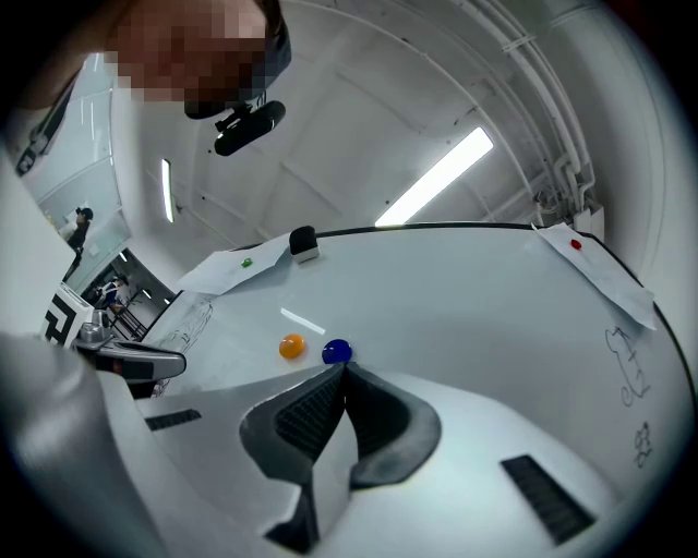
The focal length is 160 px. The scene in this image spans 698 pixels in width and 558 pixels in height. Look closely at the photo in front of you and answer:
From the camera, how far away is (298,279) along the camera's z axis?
0.903 ft

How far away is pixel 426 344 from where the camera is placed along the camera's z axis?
143 mm

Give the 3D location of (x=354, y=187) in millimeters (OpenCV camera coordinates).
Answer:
(104, -1311, 2124)

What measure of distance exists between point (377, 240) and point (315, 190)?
2.413 m

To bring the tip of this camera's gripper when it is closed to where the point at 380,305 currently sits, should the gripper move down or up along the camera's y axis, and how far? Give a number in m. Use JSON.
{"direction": "up", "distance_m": 0.024}

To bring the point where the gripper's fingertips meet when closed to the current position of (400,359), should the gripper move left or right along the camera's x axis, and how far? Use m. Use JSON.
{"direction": "right", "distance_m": 0.056}

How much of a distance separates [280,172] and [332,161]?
0.877 meters

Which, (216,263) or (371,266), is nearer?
(371,266)

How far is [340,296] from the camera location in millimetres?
220

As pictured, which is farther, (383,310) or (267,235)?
(267,235)

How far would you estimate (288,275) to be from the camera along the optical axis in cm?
29.5

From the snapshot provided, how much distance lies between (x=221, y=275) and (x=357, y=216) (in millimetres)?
2309

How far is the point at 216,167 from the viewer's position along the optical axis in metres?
2.242

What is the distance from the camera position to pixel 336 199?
230.9 cm

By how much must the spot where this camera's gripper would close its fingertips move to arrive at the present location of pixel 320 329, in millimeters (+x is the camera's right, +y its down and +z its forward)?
(-25, 3, 79)

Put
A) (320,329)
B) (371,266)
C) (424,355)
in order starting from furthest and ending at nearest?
(371,266)
(320,329)
(424,355)

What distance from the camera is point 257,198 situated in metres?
2.601

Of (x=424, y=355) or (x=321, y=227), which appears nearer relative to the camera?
(x=424, y=355)

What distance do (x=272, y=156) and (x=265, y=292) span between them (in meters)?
2.799

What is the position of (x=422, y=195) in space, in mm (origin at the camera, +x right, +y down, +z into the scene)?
(628, -719, 1218)

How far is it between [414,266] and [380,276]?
0.055m

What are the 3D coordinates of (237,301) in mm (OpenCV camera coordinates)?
(-202, 37, 268)

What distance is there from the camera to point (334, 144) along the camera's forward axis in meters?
1.774

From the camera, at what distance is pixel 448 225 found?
0.309 metres

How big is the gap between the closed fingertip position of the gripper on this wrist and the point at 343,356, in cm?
4.7

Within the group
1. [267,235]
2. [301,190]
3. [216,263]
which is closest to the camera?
[216,263]

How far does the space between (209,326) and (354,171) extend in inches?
92.78
